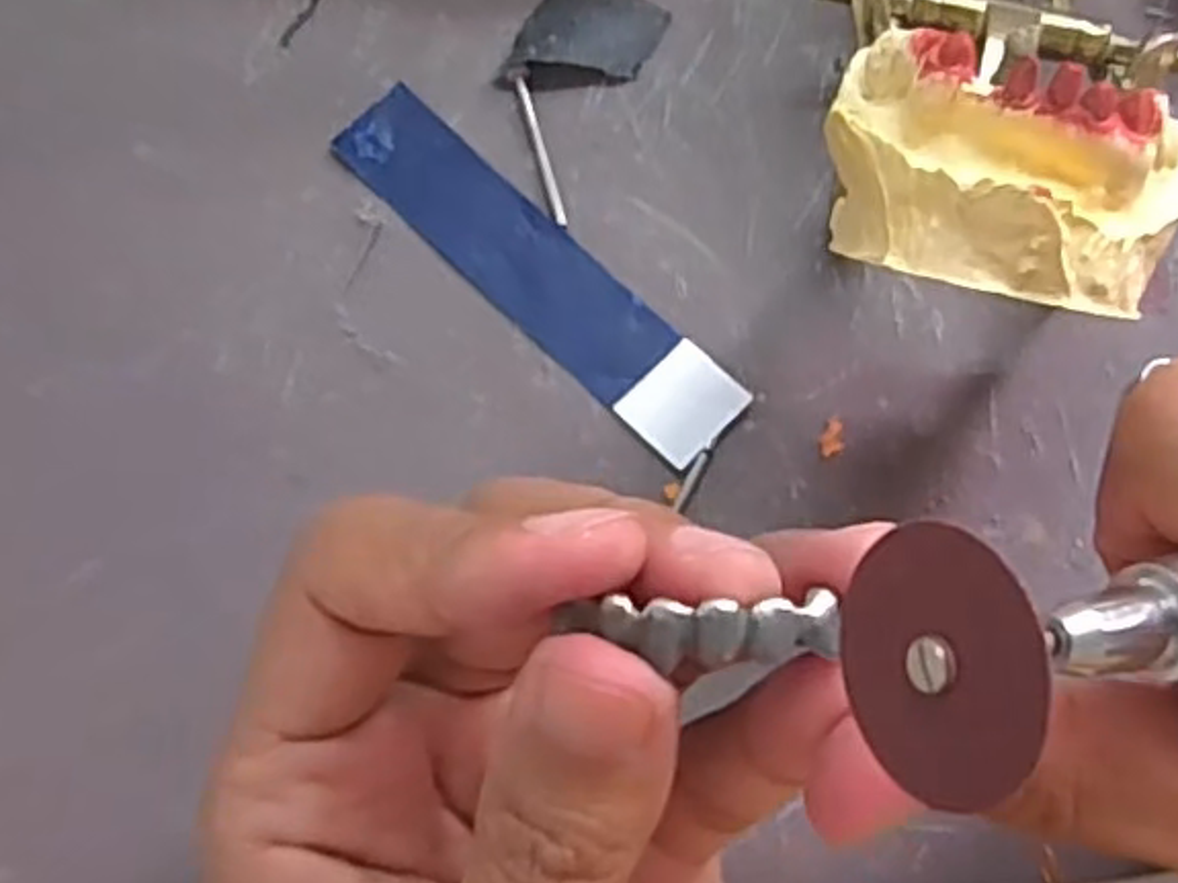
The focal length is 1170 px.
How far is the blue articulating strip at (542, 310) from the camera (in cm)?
23.7
